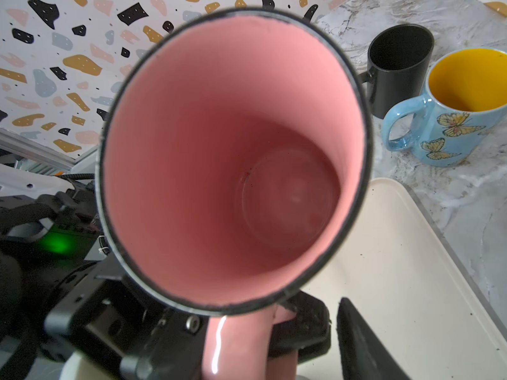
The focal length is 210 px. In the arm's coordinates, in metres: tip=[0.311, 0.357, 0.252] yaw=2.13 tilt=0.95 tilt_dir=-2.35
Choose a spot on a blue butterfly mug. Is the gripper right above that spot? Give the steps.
Blue butterfly mug: at (475, 81)
Where the gripper would land: (283, 310)
Offset right in the picture ~ 0.196 m
Offset up in the picture ~ 0.218 m
Picture right, in the arm's axes = (cos(yaw), sin(yaw)) = (cos(2.13), sin(2.13)) = (-0.531, 0.848)
Picture up, in the arm's axes = (-sin(yaw), cos(yaw)) = (-0.848, -0.531)
Move = offset right * picture right + offset up * picture up = 0.196 * (-0.531, 0.848) + 0.218 * (-0.848, -0.531) = (-0.289, 0.050) m
Target = tip + move = (0.311, 0.357) + (-0.289, 0.050) = (0.022, 0.407) m
Length of the move = sqrt((-0.289)**2 + 0.050**2) = 0.293 m
Lined up (within 0.02 m)? 0.293 >= 0.02, so no
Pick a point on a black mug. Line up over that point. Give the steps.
Black mug: at (401, 48)
Where the gripper would land: (283, 310)
Offset right in the picture ~ 0.142 m
Offset up in the picture ~ 0.322 m
Picture right, in the arm's axes = (cos(yaw), sin(yaw)) = (cos(2.13), sin(2.13)) = (-0.531, 0.848)
Picture up, in the arm's axes = (-sin(yaw), cos(yaw)) = (-0.848, -0.531)
Move = offset right * picture right + offset up * picture up = 0.142 * (-0.531, 0.848) + 0.322 * (-0.848, -0.531) = (-0.348, -0.051) m
Target = tip + move = (0.311, 0.357) + (-0.348, -0.051) = (-0.037, 0.306) m
Length of the move = sqrt((-0.348)**2 + (-0.051)**2) = 0.352 m
Lined up before moving (within 0.02 m)? 0.352 >= 0.02, so no
